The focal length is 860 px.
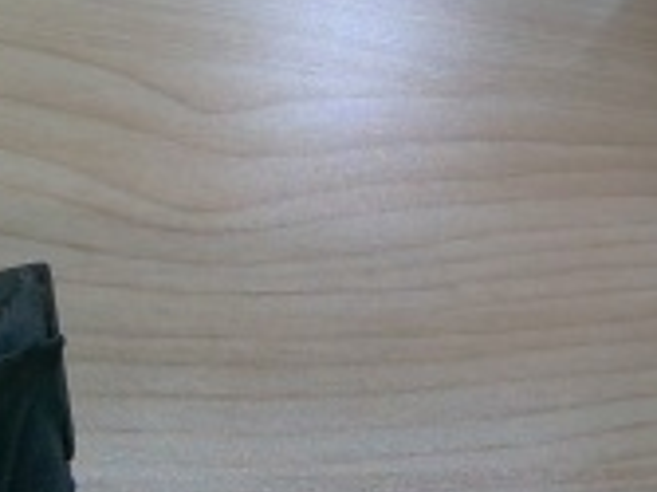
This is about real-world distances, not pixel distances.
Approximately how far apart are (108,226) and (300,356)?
4.6cm

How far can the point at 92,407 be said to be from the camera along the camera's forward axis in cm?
14.6

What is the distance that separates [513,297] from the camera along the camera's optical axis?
187 mm

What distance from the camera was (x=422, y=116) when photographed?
0.719 ft

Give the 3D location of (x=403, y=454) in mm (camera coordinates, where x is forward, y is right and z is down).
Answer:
(154, 14, 38)

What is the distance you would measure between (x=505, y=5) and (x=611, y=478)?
0.158 m

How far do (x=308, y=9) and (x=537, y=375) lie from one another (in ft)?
0.391

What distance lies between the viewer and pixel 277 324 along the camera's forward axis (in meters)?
0.166

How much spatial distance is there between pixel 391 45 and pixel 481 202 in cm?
5.7

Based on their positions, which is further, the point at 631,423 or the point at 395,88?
the point at 395,88

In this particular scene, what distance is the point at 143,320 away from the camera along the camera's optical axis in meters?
0.159

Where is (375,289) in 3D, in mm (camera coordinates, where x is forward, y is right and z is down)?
(178, 10, 9)

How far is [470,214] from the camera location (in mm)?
200

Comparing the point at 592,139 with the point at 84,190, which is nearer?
the point at 84,190

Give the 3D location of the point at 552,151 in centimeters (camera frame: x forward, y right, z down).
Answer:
(22.4, 6.0, -2.5)

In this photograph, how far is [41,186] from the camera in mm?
173

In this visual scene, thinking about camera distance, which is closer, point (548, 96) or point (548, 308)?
point (548, 308)

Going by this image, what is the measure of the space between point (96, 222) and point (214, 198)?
2.5 cm

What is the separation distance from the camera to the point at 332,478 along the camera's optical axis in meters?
0.148

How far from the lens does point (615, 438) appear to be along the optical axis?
0.554ft

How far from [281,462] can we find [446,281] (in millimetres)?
58
